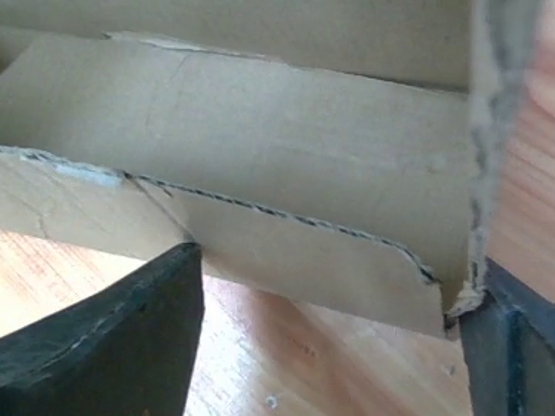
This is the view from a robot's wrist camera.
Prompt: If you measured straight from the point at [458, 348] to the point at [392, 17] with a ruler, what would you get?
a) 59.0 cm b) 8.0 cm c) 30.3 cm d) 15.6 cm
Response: b

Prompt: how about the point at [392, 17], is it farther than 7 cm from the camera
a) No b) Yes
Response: b

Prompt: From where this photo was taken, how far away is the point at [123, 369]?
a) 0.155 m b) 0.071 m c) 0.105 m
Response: c

